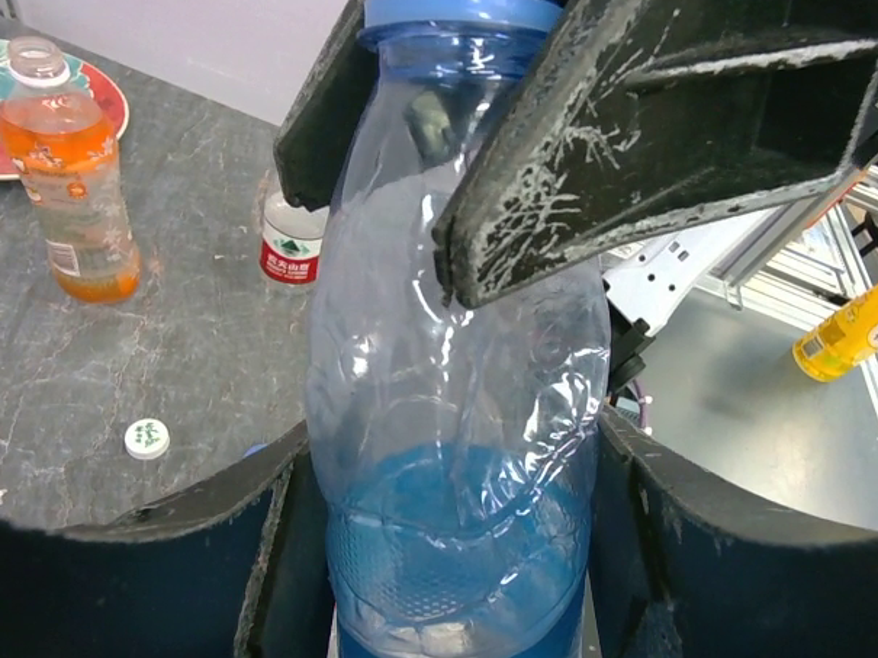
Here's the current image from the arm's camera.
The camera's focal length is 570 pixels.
1. Suppose the cap @ (x=147, y=437) and a cup placed at the exact middle of the image trade positions. Which way does the cap @ (x=147, y=437) travel, left or right?
Right
2. Calling sorted(objects, key=lambda o: o.y) on pixel coordinates with y pointing down, which is first, the cap @ (x=147, y=437) or the bottle @ (x=55, y=132)?
The bottle
